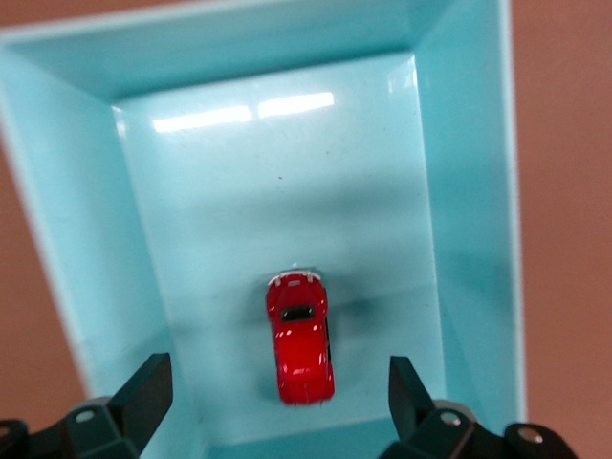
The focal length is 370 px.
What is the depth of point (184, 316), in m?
0.295
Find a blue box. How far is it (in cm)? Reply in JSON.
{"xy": [205, 148], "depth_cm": 26.9}
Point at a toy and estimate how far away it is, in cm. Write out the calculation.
Position in the image: (296, 298)
Endpoints: (294, 270), (305, 404)
Size in pixels = sqrt((305 - 294)^2 + (404 - 270)^2) = 134 px
Real size: about 9.6 cm
Distance = focal length * real size / size in pixels = 370 * 9.6 / 134 = 26.5 cm
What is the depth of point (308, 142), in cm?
27.2
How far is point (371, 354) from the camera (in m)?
0.311
